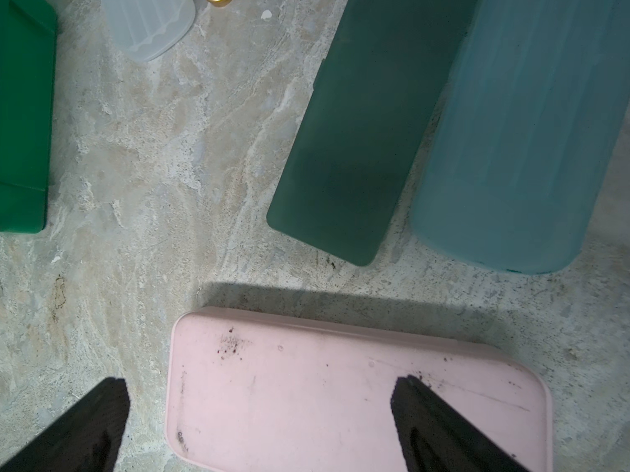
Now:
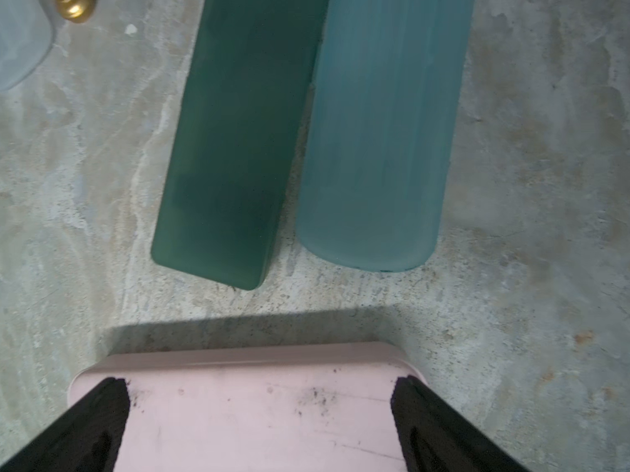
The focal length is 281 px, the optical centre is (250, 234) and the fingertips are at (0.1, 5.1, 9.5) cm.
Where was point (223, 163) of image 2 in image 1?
[348, 142]
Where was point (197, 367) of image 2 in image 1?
[298, 329]
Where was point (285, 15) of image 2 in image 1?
[433, 6]
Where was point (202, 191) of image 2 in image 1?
[324, 166]
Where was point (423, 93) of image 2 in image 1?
[582, 94]
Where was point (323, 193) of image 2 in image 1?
[448, 183]
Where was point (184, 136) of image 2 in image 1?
[313, 114]
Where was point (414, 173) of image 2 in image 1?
[559, 175]
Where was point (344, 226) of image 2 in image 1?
[469, 220]
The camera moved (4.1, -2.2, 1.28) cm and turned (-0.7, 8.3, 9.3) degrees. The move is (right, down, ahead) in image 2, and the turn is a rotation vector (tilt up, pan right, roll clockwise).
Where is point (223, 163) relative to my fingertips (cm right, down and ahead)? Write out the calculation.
Same point in image 1: (348, 142)
Lens distortion: small
With the camera's turn undone = (348, 142) rotated by (0.7, -8.3, -9.3) degrees = (289, 130)
Parallax in x = 289 − 223 = 66 px
Pixels from centre = 289 − 250 = 39 px
Depth = (focal length × move right − pixels from centre × move ahead) ÷ parallax = (281 × 4.1 − 39 × 1.28) ÷ 66 = (1152.1 − 49.92) ÷ 66 = 1102.18 ÷ 66 = 16.7 cm
Right of the camera ≈ -1.6 cm
Down from the camera ≈ -3.9 cm
Offset = (right, down, depth) − fingertips = (-1.6, -3.9, 16.7) − (0.1, 5.1, 9.5) = (-1.7, -9.0, 7.2) cm
Between the fingers? no
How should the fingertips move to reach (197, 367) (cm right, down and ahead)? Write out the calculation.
Same point in image 1: (298, 329)
Lens distortion: small
With the camera's turn undone = (298, 329) rotated by (0.7, -8.3, -9.3) degrees = (271, 318)
Parallax in x = 271 − 197 = 74 px
Pixels from centre = 271 − 250 = 21 px
Depth = (focal length × move right − pixels from centre × move ahead) ÷ parallax = (281 × 4.1 − 21 × 1.28) ÷ 74 = (1152.1 − 26.88) ÷ 74 = 1125.22 ÷ 74 = 15.2 cm
Right of the camera ≈ -2.9 cm
Down from the camera ≈ 6.7 cm
Offset = (right, down, depth) − fingertips = (-2.9, 6.7, 15.2) − (0.1, 5.1, 9.5) = (-3.0, 1.6, 5.7) cm
Between the fingers? no
